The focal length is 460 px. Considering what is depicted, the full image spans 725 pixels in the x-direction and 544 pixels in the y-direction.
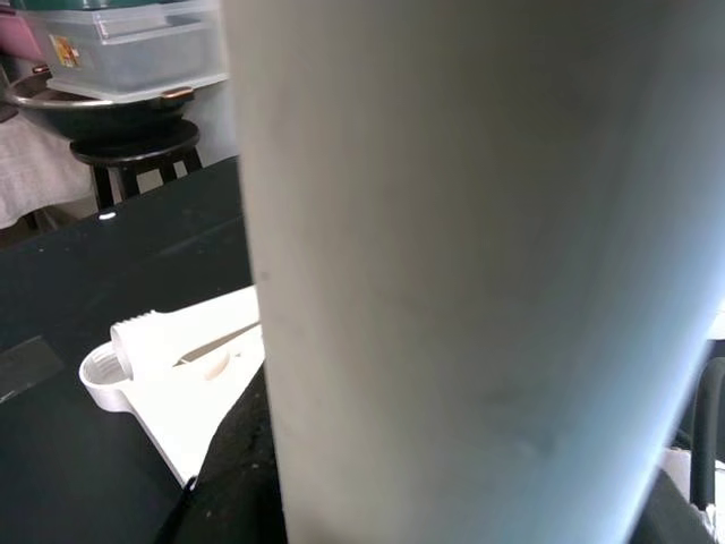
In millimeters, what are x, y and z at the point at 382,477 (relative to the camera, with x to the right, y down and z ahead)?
(2, 27, 62)

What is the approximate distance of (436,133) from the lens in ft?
0.145

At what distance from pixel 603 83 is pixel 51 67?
0.968 metres

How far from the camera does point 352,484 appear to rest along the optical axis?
63 millimetres

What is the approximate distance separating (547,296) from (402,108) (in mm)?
24

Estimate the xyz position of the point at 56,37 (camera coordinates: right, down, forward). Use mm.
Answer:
(-489, -372, 717)

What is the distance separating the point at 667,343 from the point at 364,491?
4.2 centimetres

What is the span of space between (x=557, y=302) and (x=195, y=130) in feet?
3.032

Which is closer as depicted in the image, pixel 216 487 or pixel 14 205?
pixel 216 487

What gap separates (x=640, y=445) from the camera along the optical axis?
59 millimetres

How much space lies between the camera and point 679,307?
50 mm

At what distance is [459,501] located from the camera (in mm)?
61

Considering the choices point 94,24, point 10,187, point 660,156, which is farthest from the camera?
point 10,187

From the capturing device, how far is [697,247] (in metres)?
0.047

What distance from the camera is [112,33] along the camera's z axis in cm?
66.4

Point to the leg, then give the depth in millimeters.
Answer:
(476, 272), 48 millimeters

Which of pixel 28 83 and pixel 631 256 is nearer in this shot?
pixel 631 256

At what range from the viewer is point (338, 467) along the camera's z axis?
63 millimetres
